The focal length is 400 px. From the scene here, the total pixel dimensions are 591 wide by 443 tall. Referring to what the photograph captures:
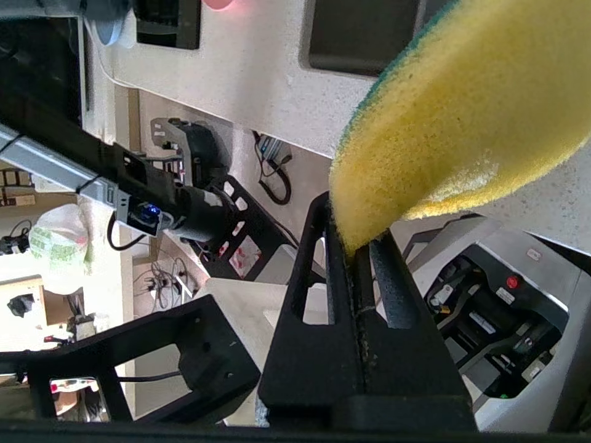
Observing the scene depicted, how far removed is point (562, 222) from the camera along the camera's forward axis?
30.0cm

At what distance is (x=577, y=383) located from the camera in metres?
0.852

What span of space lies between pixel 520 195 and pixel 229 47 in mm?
504

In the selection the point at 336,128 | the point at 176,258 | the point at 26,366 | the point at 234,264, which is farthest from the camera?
the point at 176,258

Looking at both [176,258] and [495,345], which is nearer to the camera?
[495,345]

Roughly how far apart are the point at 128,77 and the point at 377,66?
72.9cm

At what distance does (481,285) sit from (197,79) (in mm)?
843

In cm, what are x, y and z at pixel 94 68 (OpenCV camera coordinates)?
(-62.5, -47.7, 124.6)

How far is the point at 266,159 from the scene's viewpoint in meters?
2.016

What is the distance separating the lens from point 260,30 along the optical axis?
57.2 cm

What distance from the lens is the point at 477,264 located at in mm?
1003

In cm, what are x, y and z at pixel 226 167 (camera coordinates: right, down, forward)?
(-40.3, -31.9, 235.3)

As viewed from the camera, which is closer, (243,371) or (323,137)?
(243,371)

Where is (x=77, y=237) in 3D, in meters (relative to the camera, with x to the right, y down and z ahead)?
(-0.832, 0.059, 1.531)

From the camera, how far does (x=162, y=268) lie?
10.977 ft

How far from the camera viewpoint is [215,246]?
2.279 feet

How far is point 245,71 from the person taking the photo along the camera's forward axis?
24.19 inches

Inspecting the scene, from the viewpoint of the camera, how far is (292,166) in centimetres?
193.2

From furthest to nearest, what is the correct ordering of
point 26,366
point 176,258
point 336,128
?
1. point 176,258
2. point 336,128
3. point 26,366

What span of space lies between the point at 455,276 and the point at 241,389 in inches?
35.94

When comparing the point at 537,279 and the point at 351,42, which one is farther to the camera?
the point at 537,279

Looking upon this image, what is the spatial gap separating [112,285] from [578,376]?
4.664 ft

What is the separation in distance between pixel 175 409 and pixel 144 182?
1.219 ft
